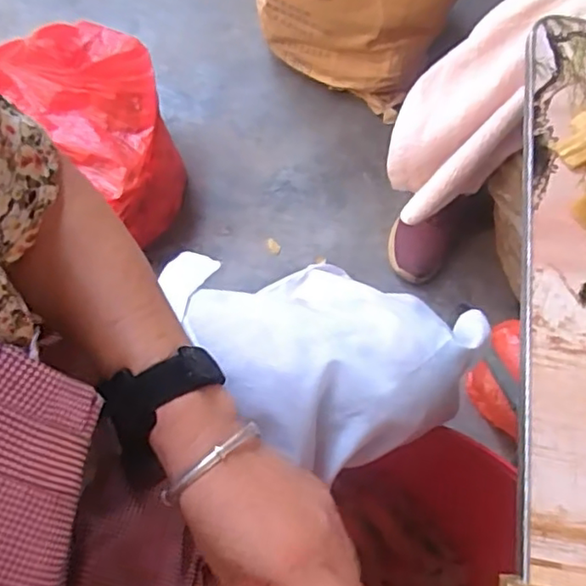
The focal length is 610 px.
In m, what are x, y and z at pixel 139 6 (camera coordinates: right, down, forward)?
(-0.284, -0.535, 1.085)

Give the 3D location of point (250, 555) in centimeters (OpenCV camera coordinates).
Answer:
(-2.0, 12.4, 30.7)

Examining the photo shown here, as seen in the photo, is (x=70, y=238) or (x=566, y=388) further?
(x=566, y=388)

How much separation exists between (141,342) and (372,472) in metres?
0.451

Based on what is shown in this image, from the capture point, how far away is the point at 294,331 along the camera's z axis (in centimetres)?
45.5

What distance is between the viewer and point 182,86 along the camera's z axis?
3.509ft

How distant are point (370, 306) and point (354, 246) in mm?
486

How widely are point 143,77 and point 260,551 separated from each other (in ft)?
2.301

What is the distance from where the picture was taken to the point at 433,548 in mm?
755

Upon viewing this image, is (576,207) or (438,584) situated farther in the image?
(438,584)

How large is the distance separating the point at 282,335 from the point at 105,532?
170mm

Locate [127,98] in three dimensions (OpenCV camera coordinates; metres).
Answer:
(-0.225, -0.269, 0.810)

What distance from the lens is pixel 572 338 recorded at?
0.424 meters

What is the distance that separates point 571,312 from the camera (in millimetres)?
431

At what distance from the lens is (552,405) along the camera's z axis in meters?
0.406

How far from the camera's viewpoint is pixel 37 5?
107.4cm

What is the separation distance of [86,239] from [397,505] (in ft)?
1.718

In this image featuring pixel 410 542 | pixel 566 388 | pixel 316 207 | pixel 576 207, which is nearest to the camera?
pixel 566 388

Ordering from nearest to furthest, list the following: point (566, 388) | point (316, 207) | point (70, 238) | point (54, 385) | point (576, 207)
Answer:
point (54, 385), point (70, 238), point (566, 388), point (576, 207), point (316, 207)

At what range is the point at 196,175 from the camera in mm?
1018

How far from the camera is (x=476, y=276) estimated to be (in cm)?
96.8

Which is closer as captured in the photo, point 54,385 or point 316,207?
point 54,385

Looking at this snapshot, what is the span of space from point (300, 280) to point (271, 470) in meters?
0.287
